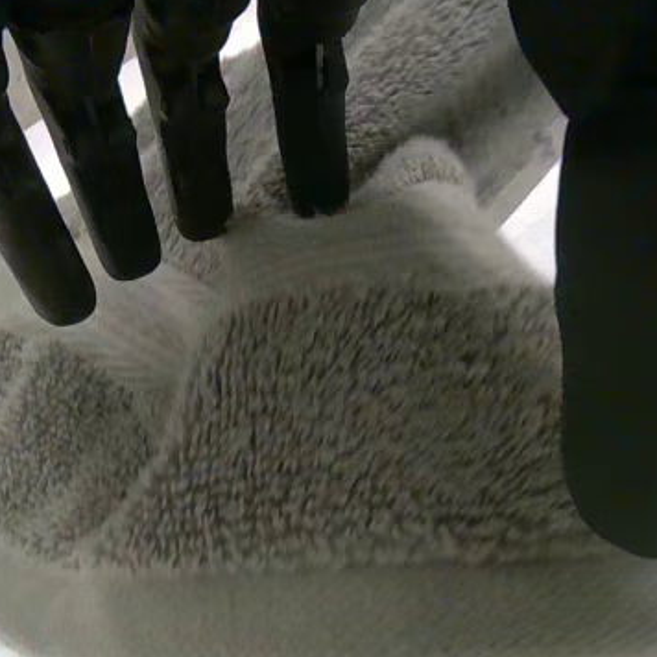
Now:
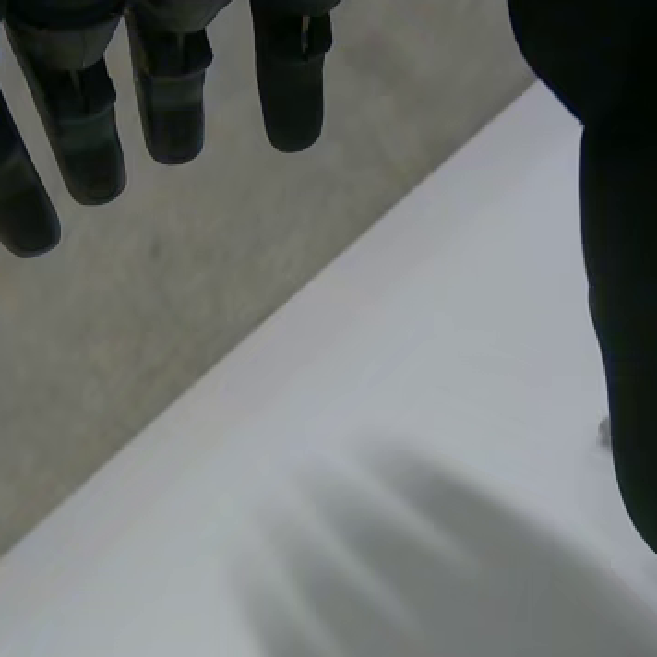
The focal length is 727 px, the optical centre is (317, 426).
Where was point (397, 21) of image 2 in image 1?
out of view
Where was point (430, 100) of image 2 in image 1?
out of view
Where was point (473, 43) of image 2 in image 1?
out of view
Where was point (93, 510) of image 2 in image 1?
out of view
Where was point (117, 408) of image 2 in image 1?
out of view
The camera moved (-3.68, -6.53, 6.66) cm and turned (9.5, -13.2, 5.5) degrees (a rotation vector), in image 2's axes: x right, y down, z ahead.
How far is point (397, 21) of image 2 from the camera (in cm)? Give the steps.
Same point in image 1: out of view, so can't triangulate
Depth by eye ≈ 58.5 cm
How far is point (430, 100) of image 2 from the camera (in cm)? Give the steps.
Same point in image 1: out of view, so can't triangulate
Depth by eye ≈ 61.1 cm
